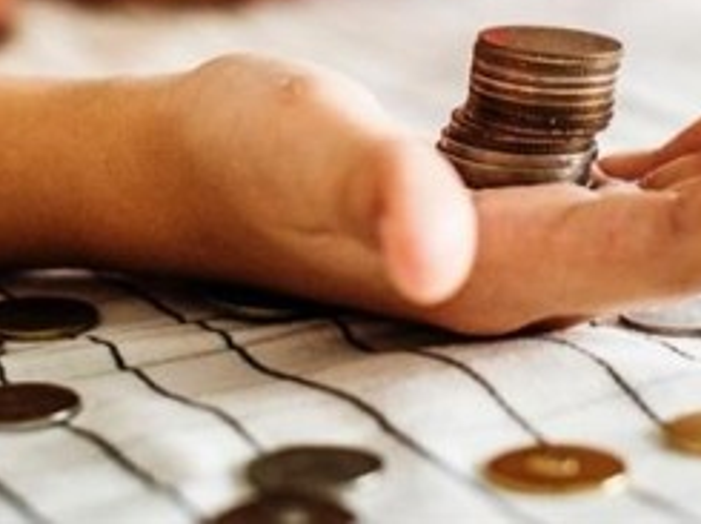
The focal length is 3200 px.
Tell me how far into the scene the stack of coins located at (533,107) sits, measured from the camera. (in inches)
22.1
